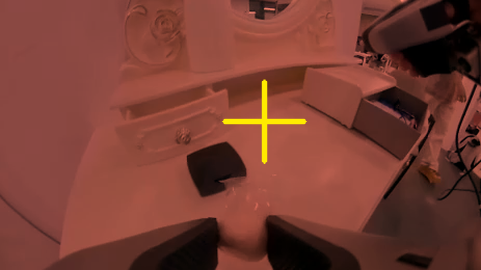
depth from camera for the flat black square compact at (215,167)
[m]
0.189
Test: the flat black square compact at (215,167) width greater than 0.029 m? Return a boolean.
True
